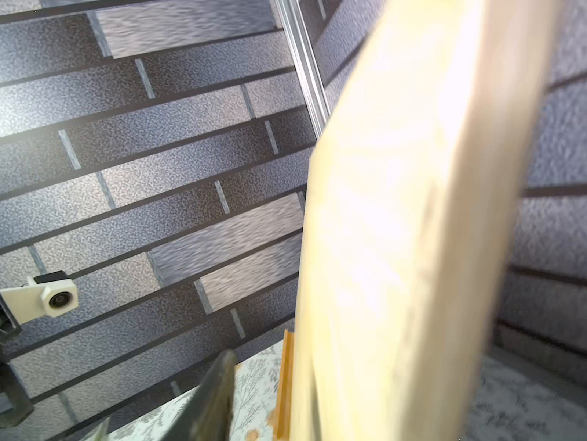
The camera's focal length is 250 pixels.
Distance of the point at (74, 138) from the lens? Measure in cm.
44.7 cm

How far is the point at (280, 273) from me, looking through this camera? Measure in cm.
58.9 cm

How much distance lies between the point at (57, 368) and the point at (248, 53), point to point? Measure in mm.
712 mm

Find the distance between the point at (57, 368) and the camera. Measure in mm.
462 mm

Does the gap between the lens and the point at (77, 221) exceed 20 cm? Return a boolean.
True

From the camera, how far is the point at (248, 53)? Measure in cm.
53.4 cm

